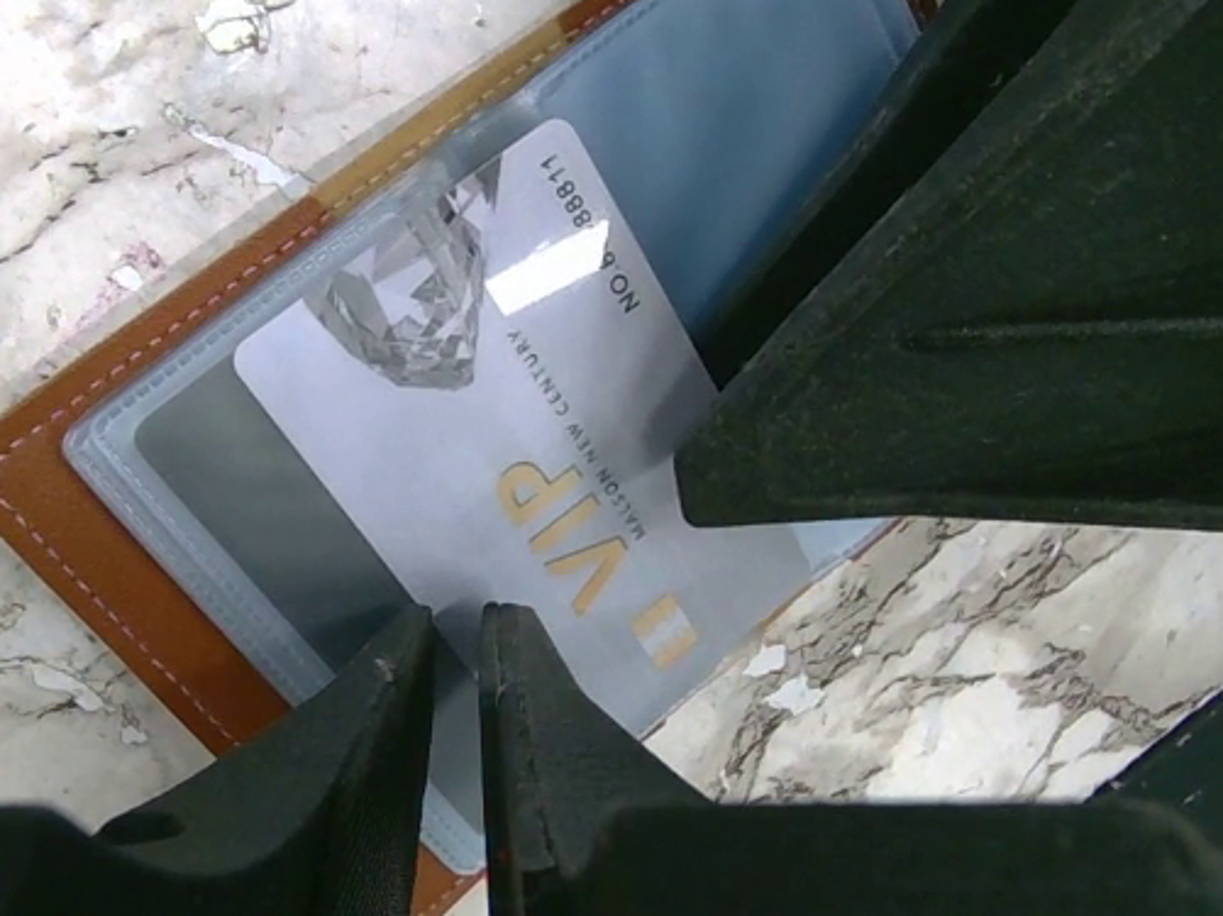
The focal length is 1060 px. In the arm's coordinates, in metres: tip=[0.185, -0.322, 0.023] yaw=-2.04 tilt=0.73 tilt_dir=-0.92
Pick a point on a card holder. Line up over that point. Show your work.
Card holder: at (709, 67)
Spot straight below the gripper: (424, 594)
Offset right in the image ~ 0.040 m
Offset up in the image ~ 0.076 m
Image right, in the arm's axes = (cos(yaw), sin(yaw)) = (cos(-2.04), sin(-2.04)) = (-0.452, -0.892)
Image up, in the arm's axes = (-sin(yaw), cos(yaw)) = (0.892, -0.452)
Move = offset right * image right + offset up * image up = 0.040 * (-0.452, -0.892) + 0.076 * (0.892, -0.452) = (0.050, -0.070) m
Target = tip + move = (0.185, -0.322) + (0.050, -0.070) = (0.235, -0.392) m
Distance to move = sqrt(0.050**2 + (-0.070)**2) = 0.086 m
Lined up before the move (within 0.02 m)? 0.086 >= 0.02, so no
